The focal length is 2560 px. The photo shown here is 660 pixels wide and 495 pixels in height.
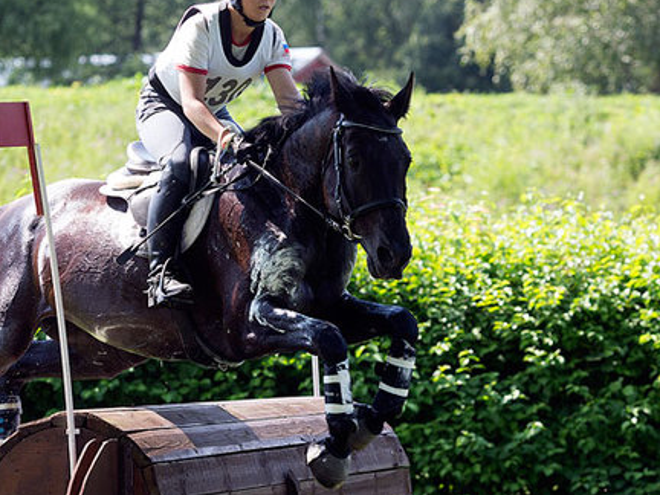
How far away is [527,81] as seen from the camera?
77.6 m

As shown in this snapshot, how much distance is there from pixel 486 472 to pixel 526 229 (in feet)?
6.98

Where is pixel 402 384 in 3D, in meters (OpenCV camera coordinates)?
(0.27, 0.51, 9.55)

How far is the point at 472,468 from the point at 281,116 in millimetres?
8522

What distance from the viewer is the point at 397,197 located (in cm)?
952

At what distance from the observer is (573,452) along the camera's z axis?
18.7 metres

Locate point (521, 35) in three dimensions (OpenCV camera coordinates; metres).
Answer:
(5.33, -5.89, 71.34)

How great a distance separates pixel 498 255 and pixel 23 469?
365 inches

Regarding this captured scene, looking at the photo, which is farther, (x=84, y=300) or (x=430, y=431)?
(x=430, y=431)

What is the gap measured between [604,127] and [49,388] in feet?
80.4

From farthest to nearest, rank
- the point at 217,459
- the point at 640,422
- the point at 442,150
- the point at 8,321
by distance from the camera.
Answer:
1. the point at 442,150
2. the point at 640,422
3. the point at 8,321
4. the point at 217,459

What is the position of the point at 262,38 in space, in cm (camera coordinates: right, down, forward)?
(-29, -90, 1099)

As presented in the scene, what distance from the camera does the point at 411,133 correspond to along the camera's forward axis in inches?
1590

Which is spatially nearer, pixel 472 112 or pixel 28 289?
pixel 28 289

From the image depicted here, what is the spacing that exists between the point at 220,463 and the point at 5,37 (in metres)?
51.3

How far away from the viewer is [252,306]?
9.67m

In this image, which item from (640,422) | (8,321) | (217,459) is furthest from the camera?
(640,422)

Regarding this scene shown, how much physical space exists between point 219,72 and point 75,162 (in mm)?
23125

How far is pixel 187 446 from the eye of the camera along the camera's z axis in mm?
9793

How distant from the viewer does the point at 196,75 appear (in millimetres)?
10516

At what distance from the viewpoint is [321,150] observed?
9.97 metres

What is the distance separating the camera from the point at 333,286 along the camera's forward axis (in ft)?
33.3

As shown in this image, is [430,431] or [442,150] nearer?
[430,431]
